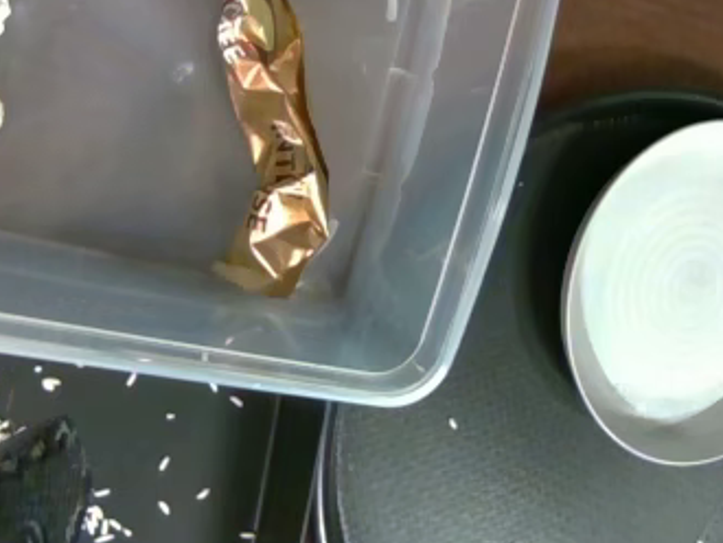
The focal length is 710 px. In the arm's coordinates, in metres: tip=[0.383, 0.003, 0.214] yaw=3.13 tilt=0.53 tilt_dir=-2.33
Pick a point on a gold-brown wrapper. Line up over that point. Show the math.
Gold-brown wrapper: pixel (283, 235)
Where the gripper would land: (247, 249)
Error right in the image ≈ 0.013 m
Error up in the image ≈ 0.005 m
Image right, in the arm's axes = (cos(yaw), sin(yaw)) = (cos(3.13), sin(3.13)) = (-1.000, 0.012)
Image up, in the arm's axes = (-sin(yaw), cos(yaw)) = (-0.012, -1.000)
Move = error right * image right + error up * image up = 0.013 * (-1.000, 0.012) + 0.005 * (-0.012, -1.000) = (-0.013, -0.005) m
New position = tip + move = (0.383, 0.003) + (-0.013, -0.005) = (0.370, -0.002) m
Distance to move = sqrt((-0.013)^2 + (-0.005)^2) = 0.014 m
Lined up already (within 0.02 m)? 0.014 < 0.02, so yes
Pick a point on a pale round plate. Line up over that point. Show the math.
Pale round plate: pixel (702, 290)
Where the gripper would land: (247, 249)
Error right in the image ≈ 0.251 m
Error up in the image ≈ -0.037 m
Image right, in the arm's axes = (cos(yaw), sin(yaw)) = (cos(3.13), sin(3.13)) = (-1.000, 0.012)
Image up, in the arm's axes = (-sin(yaw), cos(yaw)) = (-0.012, -1.000)
Move = error right * image right + error up * image up = 0.251 * (-1.000, 0.012) + (-0.037) * (-0.012, -1.000) = (-0.251, 0.040) m
New position = tip + move = (0.383, 0.003) + (-0.251, 0.040) = (0.132, 0.043) m
Distance to move = sqrt((-0.251)^2 + 0.040^2) = 0.254 m
Lined up already (within 0.02 m)? 0.254 >= 0.02, so no
